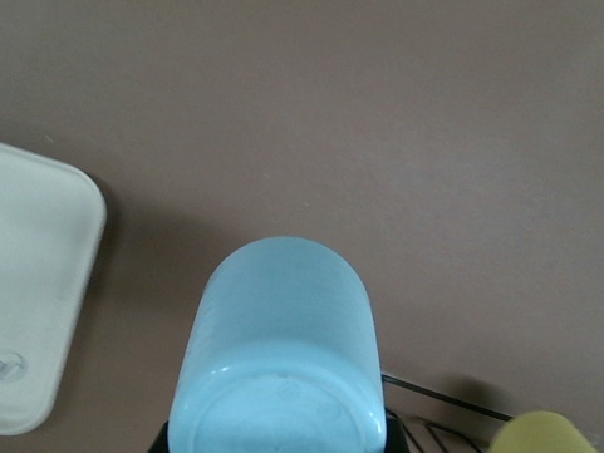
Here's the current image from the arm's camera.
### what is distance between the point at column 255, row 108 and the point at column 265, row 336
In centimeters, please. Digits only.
28.8

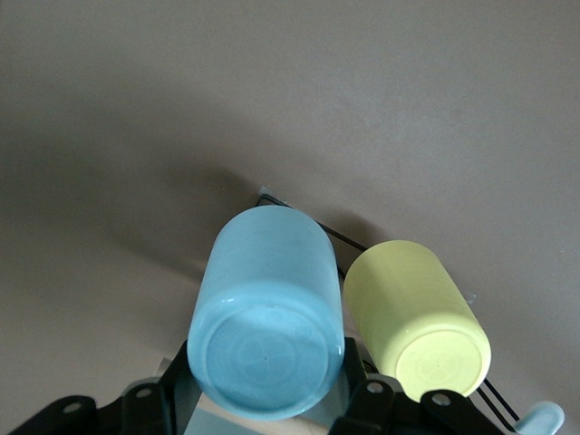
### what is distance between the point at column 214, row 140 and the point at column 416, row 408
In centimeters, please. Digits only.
25.2

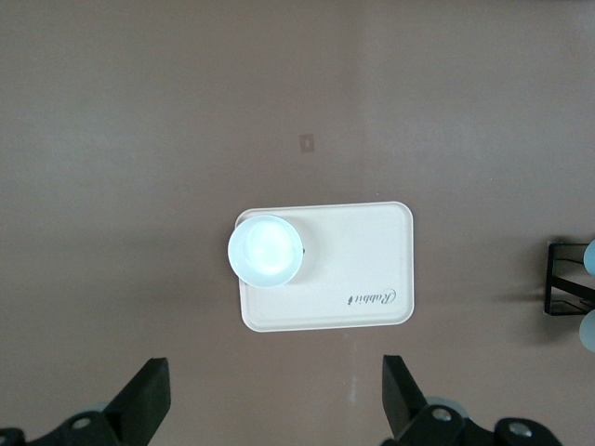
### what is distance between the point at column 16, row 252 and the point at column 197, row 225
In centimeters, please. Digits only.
32.3

